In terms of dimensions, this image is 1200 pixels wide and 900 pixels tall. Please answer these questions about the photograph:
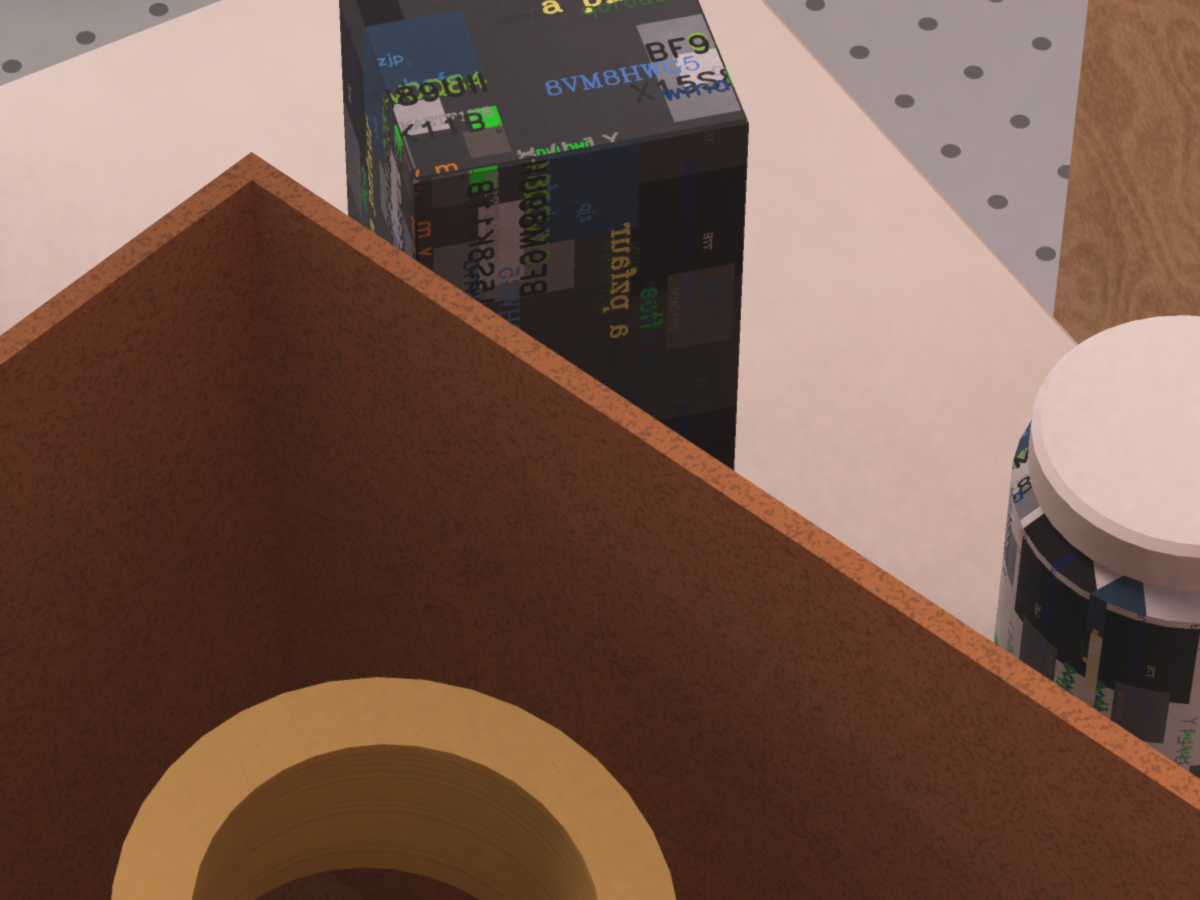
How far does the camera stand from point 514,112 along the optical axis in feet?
3.301

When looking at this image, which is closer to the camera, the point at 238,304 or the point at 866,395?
the point at 238,304

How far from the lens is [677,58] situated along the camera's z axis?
101.8cm

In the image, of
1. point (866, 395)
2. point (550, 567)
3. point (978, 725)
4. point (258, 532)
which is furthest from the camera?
point (866, 395)

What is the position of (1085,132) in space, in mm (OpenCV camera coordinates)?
(160, -104, 1603)

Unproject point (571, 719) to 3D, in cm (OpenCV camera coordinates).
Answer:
(-0.6, 5.6, 101.0)

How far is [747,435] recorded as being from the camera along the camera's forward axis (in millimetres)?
1229

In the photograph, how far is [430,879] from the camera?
1.097m

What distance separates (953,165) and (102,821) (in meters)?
1.625

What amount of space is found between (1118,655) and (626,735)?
140 mm

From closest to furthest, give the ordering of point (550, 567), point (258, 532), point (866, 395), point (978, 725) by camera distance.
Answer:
point (978, 725)
point (550, 567)
point (258, 532)
point (866, 395)

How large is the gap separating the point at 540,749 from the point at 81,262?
0.383 meters

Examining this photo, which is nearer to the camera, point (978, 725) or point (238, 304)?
point (978, 725)

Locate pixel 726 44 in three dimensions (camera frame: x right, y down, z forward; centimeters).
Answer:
(3.4, -11.0, 132.6)

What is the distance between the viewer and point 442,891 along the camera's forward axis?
3.596ft

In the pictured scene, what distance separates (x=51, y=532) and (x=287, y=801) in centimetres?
9.5

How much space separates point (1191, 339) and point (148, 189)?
12.46 inches

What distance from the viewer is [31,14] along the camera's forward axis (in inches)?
106.95

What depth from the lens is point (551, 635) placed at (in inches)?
39.21

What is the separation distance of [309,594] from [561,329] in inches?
3.24

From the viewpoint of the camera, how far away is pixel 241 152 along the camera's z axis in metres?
1.296

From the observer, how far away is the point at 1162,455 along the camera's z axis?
1077 mm
